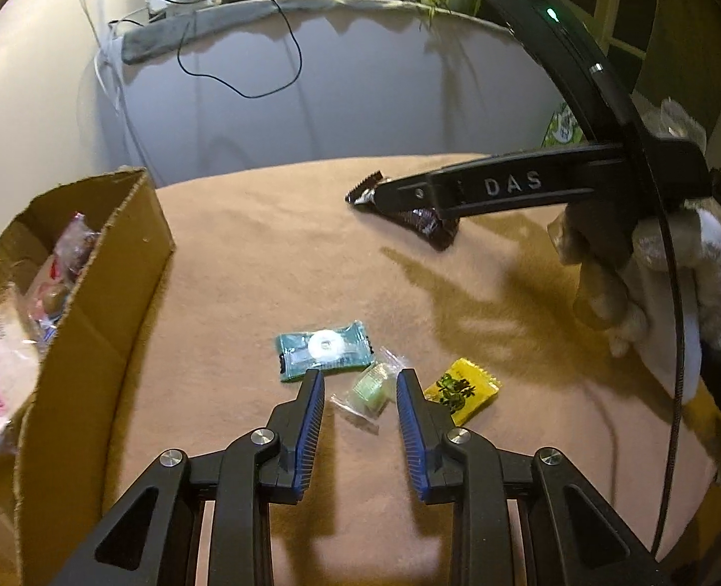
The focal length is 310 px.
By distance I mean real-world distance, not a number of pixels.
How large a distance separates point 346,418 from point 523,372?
0.333 ft

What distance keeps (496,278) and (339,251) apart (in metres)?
0.105

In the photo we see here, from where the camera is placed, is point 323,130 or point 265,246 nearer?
point 265,246

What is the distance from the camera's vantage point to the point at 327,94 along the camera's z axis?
520 mm

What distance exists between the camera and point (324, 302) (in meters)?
0.166

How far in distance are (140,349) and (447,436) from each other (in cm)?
15.3

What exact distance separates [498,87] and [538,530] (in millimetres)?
799

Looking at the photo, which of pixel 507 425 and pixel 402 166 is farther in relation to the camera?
pixel 402 166

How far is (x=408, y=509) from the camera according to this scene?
4.02 inches

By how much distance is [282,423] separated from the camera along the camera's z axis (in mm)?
83

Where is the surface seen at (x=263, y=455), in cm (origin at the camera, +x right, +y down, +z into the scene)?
(-2.5, 4.2, 6.8)

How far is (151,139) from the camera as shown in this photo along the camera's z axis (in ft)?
1.497

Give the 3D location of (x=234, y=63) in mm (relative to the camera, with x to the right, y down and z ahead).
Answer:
(-230, -421, 409)

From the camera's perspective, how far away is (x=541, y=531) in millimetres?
44

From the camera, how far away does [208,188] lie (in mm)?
218

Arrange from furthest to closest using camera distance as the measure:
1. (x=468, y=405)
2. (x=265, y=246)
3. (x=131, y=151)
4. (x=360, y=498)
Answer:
(x=131, y=151), (x=265, y=246), (x=468, y=405), (x=360, y=498)

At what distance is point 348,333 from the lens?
153 mm

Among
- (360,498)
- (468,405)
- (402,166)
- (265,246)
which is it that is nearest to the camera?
(360,498)

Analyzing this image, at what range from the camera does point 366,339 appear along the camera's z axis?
15.2 cm

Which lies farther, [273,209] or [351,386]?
[273,209]

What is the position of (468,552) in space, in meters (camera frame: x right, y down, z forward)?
(0.020, 0.048, 0.039)

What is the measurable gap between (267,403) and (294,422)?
0.049 metres

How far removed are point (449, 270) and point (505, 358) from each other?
66mm
